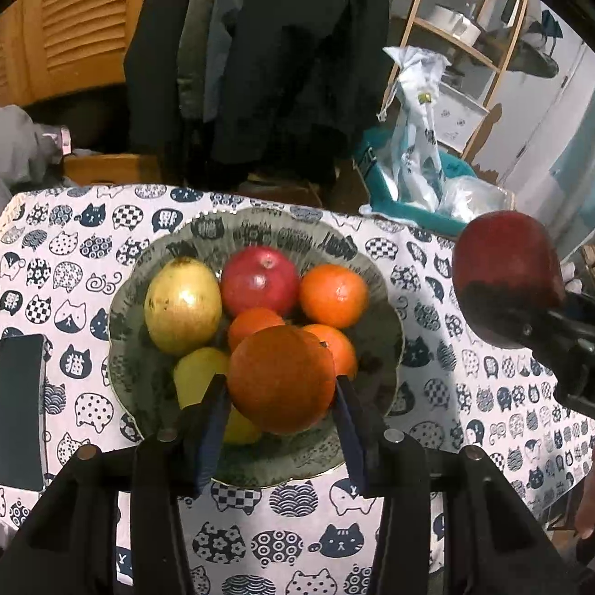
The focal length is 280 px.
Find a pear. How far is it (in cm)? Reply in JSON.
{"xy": [183, 304], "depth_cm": 20.1}
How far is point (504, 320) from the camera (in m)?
0.09
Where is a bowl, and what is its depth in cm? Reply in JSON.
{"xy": [391, 320], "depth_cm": 23.3}
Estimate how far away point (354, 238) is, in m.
0.32
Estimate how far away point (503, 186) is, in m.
1.33
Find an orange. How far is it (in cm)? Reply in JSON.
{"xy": [281, 378], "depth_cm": 9.8}
